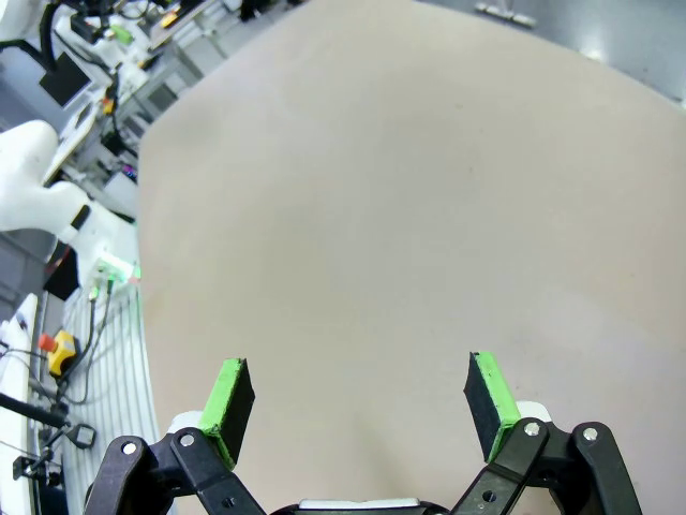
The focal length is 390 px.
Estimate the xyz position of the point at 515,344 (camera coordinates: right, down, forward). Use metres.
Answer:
(0.115, 0.052, 0.242)

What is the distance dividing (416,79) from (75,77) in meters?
2.91

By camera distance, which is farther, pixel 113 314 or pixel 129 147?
pixel 129 147

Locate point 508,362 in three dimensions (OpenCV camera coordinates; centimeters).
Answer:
(11.0, 6.3, 23.8)

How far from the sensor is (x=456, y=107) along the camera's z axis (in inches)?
14.84

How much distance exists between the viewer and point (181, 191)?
0.56 metres

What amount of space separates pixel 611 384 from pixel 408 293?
6.49 inches

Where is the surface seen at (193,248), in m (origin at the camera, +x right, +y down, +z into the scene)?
(-0.188, -0.023, 0.467)

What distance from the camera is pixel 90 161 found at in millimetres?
1994

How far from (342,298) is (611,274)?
21.3 cm

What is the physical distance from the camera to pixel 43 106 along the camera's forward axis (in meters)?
4.09

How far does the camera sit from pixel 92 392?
0.67 metres

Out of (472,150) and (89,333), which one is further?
(89,333)

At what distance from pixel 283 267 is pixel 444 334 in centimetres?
17.4

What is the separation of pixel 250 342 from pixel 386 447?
0.16 m

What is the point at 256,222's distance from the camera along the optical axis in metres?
0.43

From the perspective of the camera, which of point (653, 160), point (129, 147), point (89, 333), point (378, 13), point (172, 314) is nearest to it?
point (653, 160)

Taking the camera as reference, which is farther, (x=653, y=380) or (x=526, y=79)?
(x=526, y=79)

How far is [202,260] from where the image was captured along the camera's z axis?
447mm

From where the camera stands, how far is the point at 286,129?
50.3cm

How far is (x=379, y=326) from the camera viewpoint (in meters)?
0.30

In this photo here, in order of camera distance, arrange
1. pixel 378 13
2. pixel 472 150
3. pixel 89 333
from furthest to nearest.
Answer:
pixel 89 333 → pixel 378 13 → pixel 472 150

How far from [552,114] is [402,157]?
158 mm
